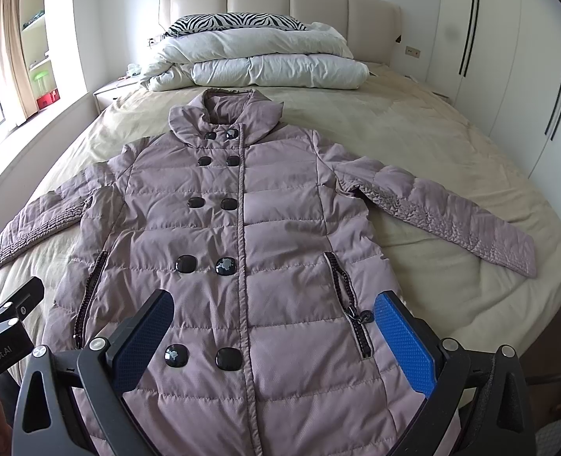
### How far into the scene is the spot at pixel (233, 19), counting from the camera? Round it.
0.68 metres

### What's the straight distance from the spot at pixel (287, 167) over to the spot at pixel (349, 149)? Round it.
0.20 metres

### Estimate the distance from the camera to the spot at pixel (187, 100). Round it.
0.71 metres

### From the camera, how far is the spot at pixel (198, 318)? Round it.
0.24 metres

